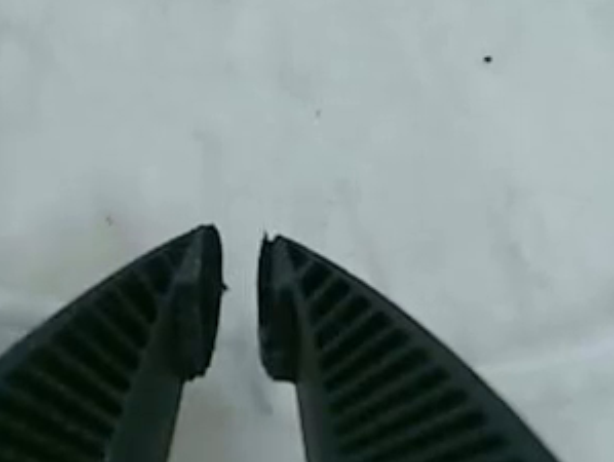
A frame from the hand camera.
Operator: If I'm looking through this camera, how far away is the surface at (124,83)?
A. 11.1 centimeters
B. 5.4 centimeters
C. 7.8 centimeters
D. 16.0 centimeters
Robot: D. 16.0 centimeters
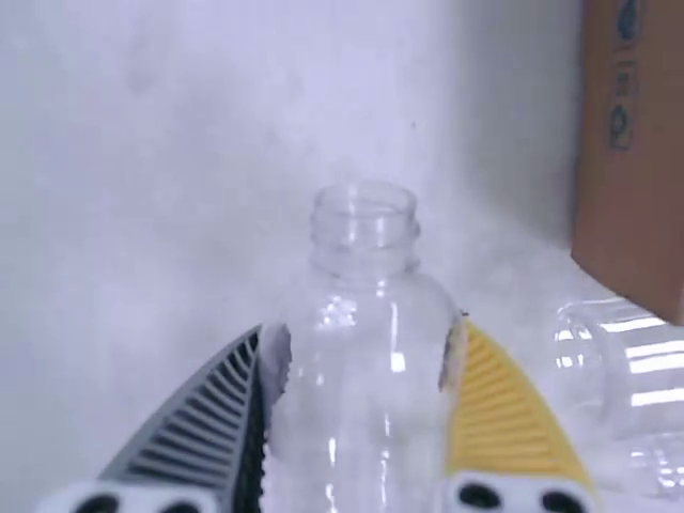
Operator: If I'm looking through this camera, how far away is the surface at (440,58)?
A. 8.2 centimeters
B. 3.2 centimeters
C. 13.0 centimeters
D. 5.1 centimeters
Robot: C. 13.0 centimeters
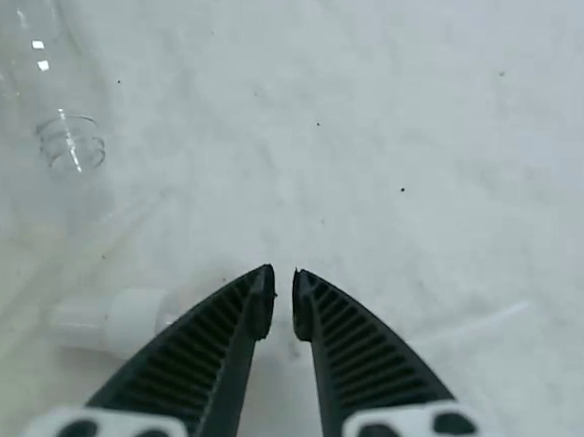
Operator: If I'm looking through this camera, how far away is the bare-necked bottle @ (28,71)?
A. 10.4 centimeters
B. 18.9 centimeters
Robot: B. 18.9 centimeters
